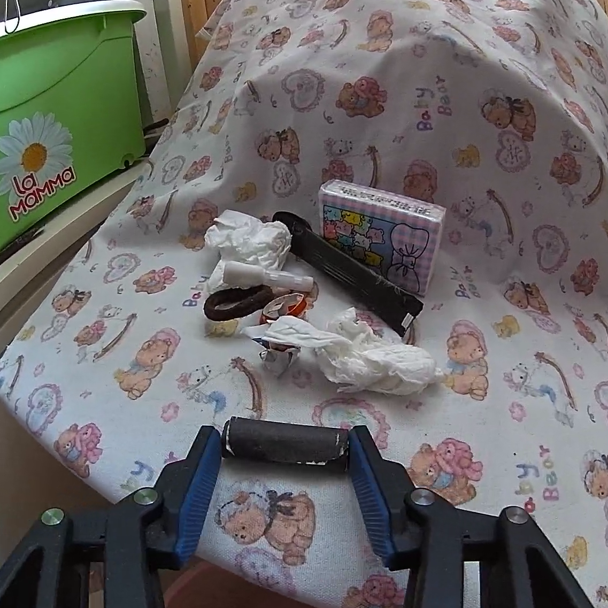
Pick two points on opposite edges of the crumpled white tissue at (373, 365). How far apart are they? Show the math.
Actual size: about 6.8 cm
Edges: (289, 316), (420, 393)
Apparent size = sqrt((420 - 289)^2 + (393 - 316)^2) = 152 px
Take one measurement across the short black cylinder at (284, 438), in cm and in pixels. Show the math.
Actual size: about 1.6 cm
Edges: (282, 464), (286, 423)
Apparent size = sqrt((286 - 282)^2 + (464 - 423)^2) = 41 px
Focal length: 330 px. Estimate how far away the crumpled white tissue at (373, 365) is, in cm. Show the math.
Depth = focal length * actual size / apparent size = 330 * 6.8 / 152 = 14.8 cm
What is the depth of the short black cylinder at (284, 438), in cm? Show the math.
Depth = focal length * actual size / apparent size = 330 * 1.6 / 41 = 12.9 cm
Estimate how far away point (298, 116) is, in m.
0.19
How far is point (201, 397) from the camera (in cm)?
15.0
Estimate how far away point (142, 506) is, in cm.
7.1
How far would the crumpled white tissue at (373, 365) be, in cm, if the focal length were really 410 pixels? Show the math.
Depth = focal length * actual size / apparent size = 410 * 6.8 / 152 = 18.3 cm
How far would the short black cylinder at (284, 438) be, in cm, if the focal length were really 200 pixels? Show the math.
Depth = focal length * actual size / apparent size = 200 * 1.6 / 41 = 7.8 cm
